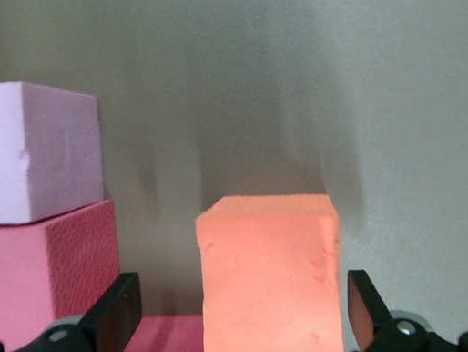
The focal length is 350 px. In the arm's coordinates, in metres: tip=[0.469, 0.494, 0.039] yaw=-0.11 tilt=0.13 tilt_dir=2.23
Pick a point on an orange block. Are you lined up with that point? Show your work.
Orange block: at (271, 278)
Going straight down, the gripper lands at: (244, 276)
Offset right in the image: about 0.014 m
Offset up in the image: about 0.008 m
Image right, in the arm's axes = (cos(yaw), sin(yaw)) = (cos(-0.11), sin(-0.11)) = (0.994, -0.110)
Image up, in the arm's axes = (-sin(yaw), cos(yaw)) = (0.110, 0.994)
Move = offset right * image right + offset up * image up = 0.014 * (0.994, -0.110) + 0.008 * (0.110, 0.994) = (0.015, 0.006) m
Goal = tip + move = (0.469, 0.494) + (0.015, 0.006) = (0.484, 0.500) m
Length of the move = sqrt(0.015^2 + 0.006^2) = 0.016 m
Lined up (within 0.02 m)? 0.016 < 0.02, so yes
